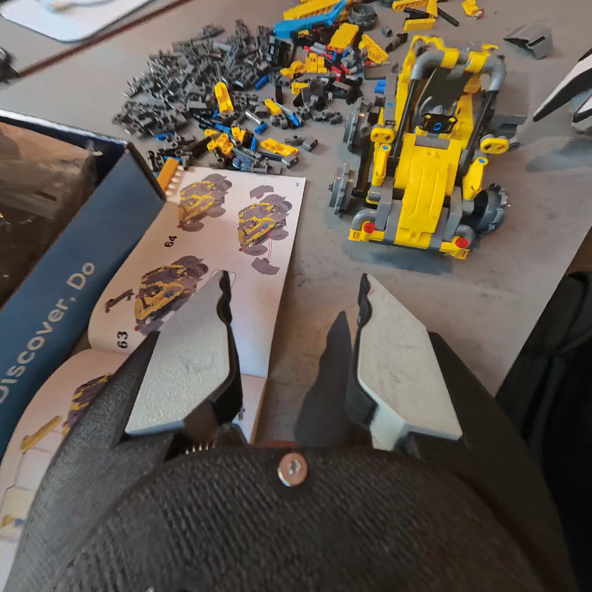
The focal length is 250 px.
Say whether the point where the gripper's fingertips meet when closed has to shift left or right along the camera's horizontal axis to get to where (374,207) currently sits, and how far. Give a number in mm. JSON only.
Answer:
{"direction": "right", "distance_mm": 65}

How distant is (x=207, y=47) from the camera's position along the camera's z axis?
0.31m

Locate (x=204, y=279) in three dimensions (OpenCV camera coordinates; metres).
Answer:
(-0.068, -0.012, 0.185)

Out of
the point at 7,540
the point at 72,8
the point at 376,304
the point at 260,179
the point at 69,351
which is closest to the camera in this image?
the point at 376,304

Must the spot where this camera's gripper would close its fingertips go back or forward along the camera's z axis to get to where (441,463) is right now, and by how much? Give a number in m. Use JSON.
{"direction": "back", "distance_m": 0.098}

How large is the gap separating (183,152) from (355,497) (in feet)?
0.95

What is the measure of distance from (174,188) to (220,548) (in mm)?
258

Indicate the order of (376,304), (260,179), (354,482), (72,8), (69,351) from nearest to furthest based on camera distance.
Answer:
(354,482) < (376,304) < (69,351) < (260,179) < (72,8)

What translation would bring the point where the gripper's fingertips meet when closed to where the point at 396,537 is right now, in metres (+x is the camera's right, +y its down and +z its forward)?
(0.017, 0.055, -0.111)

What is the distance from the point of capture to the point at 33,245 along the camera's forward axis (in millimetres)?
141

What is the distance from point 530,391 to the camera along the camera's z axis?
0.822 feet

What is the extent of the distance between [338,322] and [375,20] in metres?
0.42

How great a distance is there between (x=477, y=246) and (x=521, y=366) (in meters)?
0.16

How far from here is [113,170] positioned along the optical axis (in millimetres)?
167

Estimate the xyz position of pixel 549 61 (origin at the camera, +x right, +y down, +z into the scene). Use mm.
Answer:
(309, -286, 303)

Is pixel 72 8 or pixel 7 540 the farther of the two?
pixel 72 8

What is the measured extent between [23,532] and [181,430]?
150 mm

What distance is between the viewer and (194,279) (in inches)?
7.28

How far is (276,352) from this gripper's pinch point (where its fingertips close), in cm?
6.1

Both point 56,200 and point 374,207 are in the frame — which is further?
point 374,207

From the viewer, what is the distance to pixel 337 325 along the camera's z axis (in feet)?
0.60

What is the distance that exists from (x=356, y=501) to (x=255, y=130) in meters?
0.30

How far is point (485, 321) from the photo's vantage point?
182 mm

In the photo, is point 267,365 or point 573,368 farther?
point 573,368

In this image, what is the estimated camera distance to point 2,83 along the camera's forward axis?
0.30 metres

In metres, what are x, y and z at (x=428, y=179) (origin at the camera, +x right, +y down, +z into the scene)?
(0.090, -0.079, 0.169)

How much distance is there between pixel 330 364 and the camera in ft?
0.56
